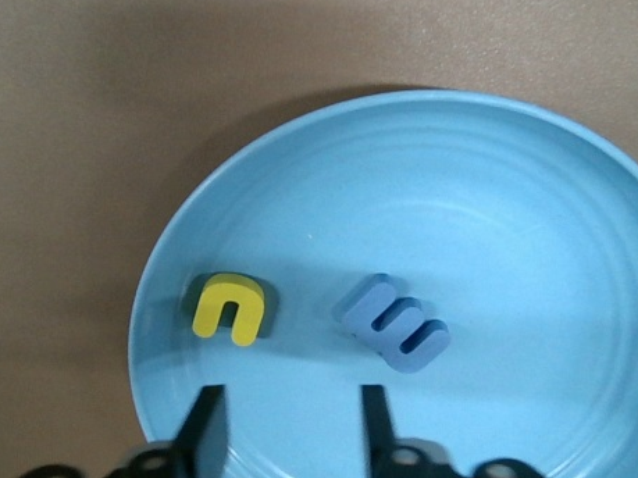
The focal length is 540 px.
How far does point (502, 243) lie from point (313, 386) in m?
0.090

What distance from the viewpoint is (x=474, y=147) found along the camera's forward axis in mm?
172

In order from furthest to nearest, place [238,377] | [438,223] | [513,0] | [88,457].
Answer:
[88,457] > [238,377] > [438,223] > [513,0]

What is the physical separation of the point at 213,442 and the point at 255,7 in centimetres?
12.9

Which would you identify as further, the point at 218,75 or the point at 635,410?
the point at 635,410

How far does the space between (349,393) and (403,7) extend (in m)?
0.142

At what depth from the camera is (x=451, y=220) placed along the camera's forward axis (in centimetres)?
18.6

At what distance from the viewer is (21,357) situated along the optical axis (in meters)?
0.214

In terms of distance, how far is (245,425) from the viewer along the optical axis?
0.706ft

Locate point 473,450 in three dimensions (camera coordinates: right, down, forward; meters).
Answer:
(0.062, 0.085, 0.218)

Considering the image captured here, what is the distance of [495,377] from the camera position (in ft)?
0.679

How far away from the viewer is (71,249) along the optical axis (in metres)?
0.198

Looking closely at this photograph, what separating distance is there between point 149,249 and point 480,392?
13.7 centimetres

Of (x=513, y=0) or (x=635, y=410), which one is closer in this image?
(x=513, y=0)

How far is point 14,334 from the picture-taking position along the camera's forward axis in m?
0.211

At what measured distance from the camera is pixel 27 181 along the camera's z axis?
7.46 inches

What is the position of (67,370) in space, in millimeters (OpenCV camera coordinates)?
(-99, 52, 216)

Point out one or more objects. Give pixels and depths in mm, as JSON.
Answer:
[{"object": "yellow letter", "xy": [234, 288], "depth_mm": 190}, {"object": "slate-blue letter", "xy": [394, 323], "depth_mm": 194}, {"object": "blue plate", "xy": [603, 241], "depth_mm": 183}]
